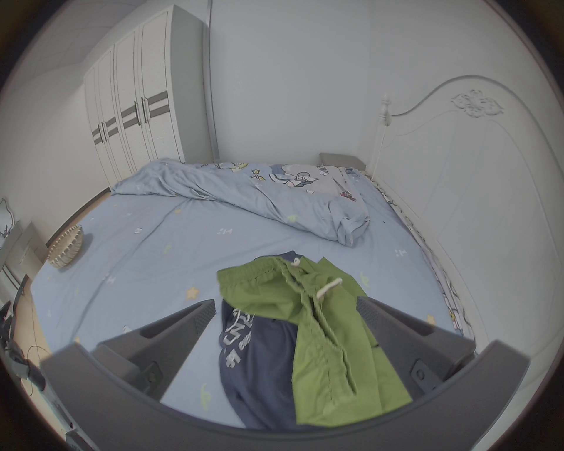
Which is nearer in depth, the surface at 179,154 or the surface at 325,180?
the surface at 325,180
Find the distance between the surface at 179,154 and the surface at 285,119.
41.2 inches
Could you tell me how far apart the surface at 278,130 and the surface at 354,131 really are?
30.4 inches
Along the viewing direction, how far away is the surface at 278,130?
54.7 inches
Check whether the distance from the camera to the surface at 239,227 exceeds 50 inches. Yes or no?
no
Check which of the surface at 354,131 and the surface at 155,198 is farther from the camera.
the surface at 354,131
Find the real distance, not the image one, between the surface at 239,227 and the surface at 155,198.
24.5 inches
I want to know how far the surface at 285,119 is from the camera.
52.0 inches
